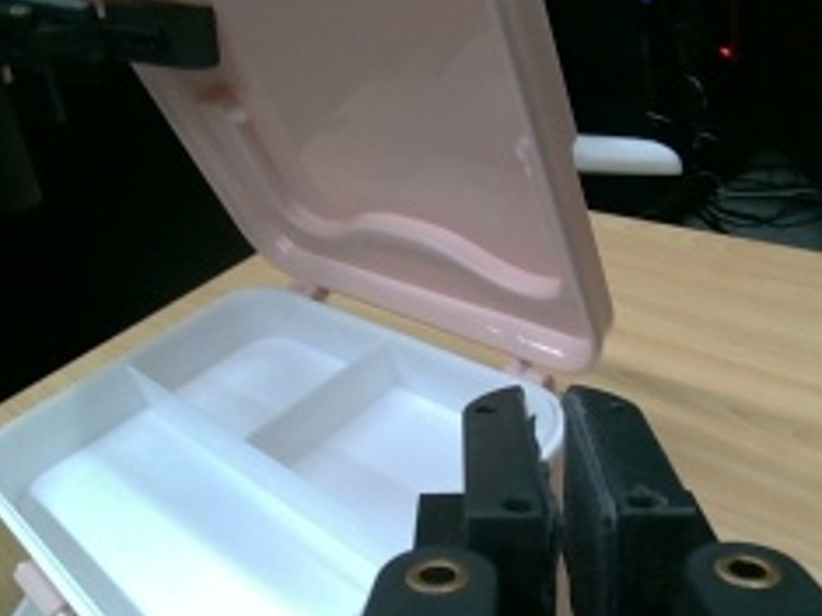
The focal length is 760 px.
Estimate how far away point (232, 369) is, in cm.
37.2
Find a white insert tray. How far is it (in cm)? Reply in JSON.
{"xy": [201, 488], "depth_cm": 30.9}
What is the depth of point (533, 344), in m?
0.291
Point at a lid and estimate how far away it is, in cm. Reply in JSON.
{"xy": [376, 127], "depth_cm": 27.9}
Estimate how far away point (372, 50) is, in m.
0.252
